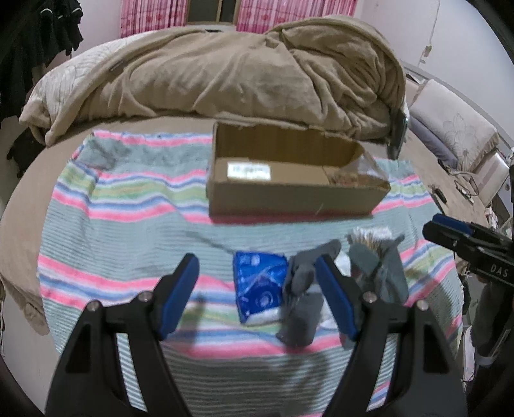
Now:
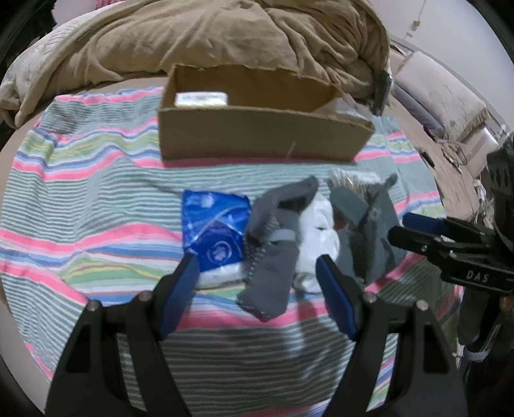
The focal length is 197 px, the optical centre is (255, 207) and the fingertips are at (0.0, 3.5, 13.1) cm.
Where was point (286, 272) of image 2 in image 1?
[313, 314]
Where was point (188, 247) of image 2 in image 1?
[241, 295]
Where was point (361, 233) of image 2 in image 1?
[372, 282]
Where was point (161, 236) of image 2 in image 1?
[216, 286]
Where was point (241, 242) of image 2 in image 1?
[280, 292]
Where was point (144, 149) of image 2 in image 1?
[192, 203]
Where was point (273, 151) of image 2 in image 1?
[303, 210]
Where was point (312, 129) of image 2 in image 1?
[337, 194]
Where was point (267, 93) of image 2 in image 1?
[297, 151]
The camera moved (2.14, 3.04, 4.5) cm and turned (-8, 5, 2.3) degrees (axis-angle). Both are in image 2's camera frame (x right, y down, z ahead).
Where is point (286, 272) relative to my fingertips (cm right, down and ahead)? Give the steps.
Same point in image 1: (313, 314)
Lens distortion: too large to triangulate
Depth ≈ 12.5 cm
Right of the camera ≈ 2.0 cm
Down from the camera ≈ 4.3 cm
Offset = (right, down, depth) − fingertips = (2.0, 4.3, 12.5) − (0.0, 3.5, 13.1) = (2.0, 0.8, -0.6) cm
Would closing now pinch that exact spot? maybe
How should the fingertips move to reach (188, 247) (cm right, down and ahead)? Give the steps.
Same point in image 1: (241, 295)
Lens distortion: small
Without the rotation = (241, 295) rotated by (8, -5, -2.3) degrees = (228, 265)
Parallax in x = 228 − 188 = 40 px
Pixels from centre = 228 − 255 = -27 px
Depth = (focal length × move right − pixels from centre × move ahead) / parallax = (197 × 2.14 − (-27) × 4.5) / 40 = (421.58 − (-121.5)) / 40 = 543.08 / 40 = 13.6 cm
Right of the camera ≈ -4.9 cm
Down from the camera ≈ 2.9 cm
Offset = (right, down, depth) − fingertips = (-4.9, 2.9, 13.6) − (0.0, 3.5, 13.1) = (-4.9, -0.6, 0.5) cm
Would closing now pinch that exact spot? maybe
